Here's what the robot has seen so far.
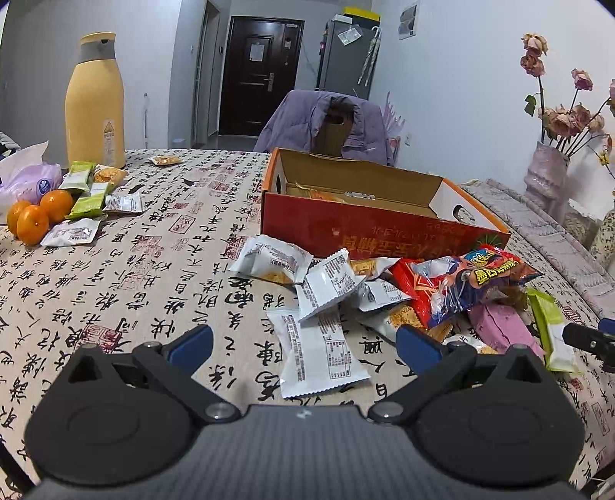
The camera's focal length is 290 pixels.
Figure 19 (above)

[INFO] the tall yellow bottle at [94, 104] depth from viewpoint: 38.3 centimetres
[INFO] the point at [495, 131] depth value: 97.8 centimetres
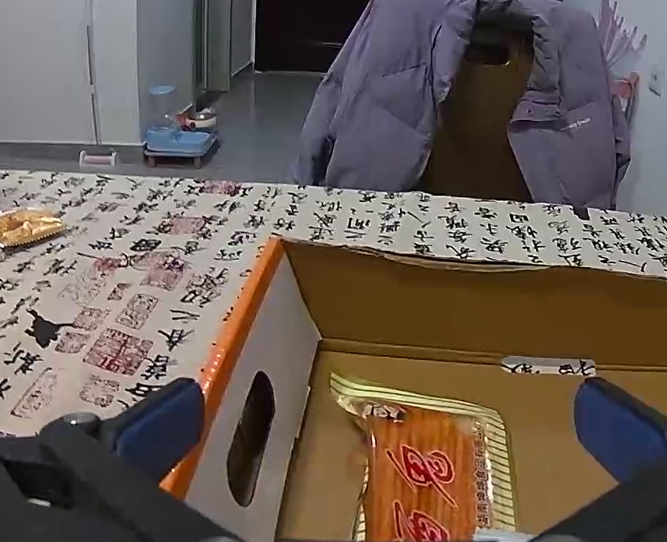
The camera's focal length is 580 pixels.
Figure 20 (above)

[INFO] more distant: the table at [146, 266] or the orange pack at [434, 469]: The table
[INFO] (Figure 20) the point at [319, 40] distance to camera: 436.7 centimetres
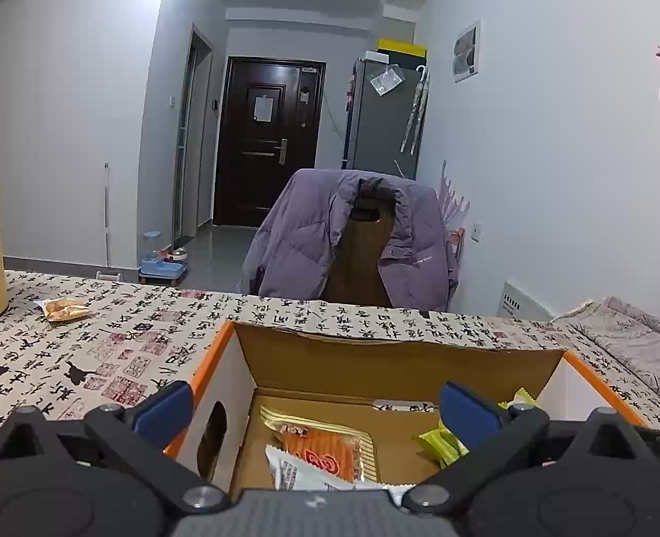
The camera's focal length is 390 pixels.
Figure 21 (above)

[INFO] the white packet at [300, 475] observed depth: 19.5 centimetres
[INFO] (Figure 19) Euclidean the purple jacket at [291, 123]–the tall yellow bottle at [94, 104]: 89.2 centimetres
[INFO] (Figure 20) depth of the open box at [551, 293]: 30.5 centimetres
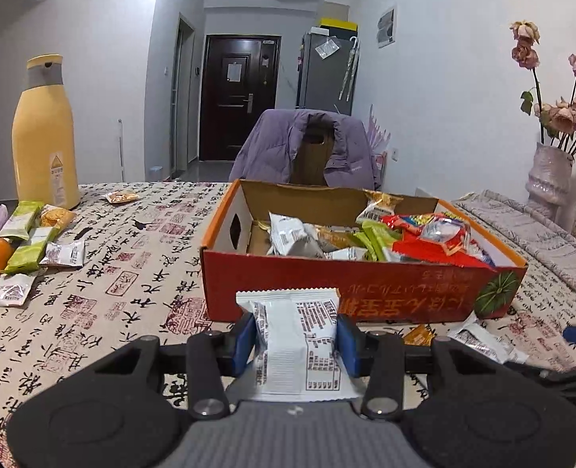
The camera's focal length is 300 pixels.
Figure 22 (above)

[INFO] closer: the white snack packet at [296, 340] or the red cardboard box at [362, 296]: The white snack packet
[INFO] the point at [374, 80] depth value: 225.0 centimetres
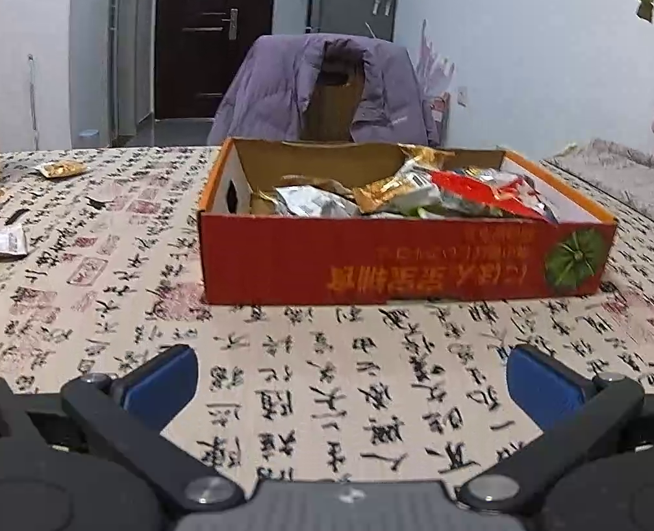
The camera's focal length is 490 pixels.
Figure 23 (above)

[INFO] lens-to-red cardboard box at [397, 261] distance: 33.8 centimetres
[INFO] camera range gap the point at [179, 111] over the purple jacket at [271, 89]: 330.4 centimetres
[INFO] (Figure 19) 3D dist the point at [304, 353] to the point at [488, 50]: 155.6 centimetres
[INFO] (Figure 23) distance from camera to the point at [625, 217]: 57.9 centimetres
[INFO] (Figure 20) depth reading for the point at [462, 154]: 107.4 centimetres
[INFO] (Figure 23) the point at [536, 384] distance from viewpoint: 11.5 centimetres
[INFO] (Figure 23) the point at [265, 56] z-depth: 122.6 centimetres
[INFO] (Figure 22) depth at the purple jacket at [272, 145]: 116.3 centimetres
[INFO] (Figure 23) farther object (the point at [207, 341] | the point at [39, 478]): The point at [207, 341]
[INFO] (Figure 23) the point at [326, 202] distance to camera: 34.3 centimetres
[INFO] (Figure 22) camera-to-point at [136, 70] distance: 212.2 centimetres
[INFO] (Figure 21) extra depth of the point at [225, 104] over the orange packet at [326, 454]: 401.2 centimetres
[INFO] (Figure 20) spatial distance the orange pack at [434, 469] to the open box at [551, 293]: 12.5 centimetres
